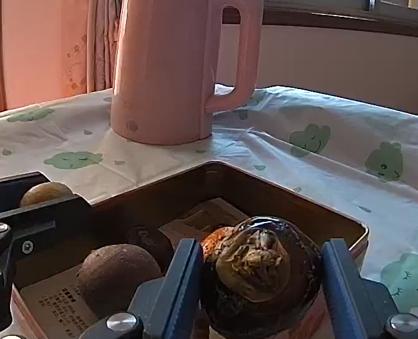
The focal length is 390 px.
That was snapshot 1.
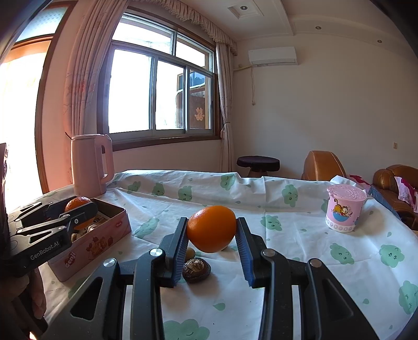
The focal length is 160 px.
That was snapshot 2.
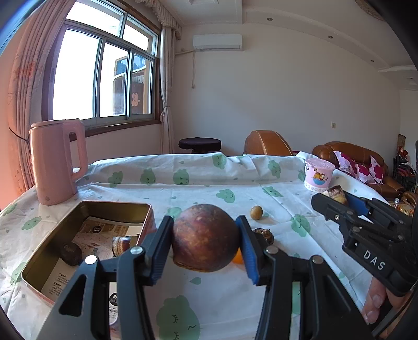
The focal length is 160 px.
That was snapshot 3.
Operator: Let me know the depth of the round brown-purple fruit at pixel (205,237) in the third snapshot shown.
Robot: 8.9 cm
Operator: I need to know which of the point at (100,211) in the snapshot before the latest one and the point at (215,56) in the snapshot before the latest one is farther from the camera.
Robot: the point at (215,56) in the snapshot before the latest one
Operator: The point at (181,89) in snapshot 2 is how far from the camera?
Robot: 178.0 cm
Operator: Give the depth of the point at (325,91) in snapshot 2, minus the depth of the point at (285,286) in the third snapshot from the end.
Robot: 153.0 cm
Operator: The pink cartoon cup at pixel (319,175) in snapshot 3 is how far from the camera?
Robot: 37.1 cm
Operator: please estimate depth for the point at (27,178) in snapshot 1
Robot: 16.7 cm
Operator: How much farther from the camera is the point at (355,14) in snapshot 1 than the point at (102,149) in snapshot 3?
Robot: 35.1 cm
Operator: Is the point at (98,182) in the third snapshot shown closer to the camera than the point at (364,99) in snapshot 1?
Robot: yes
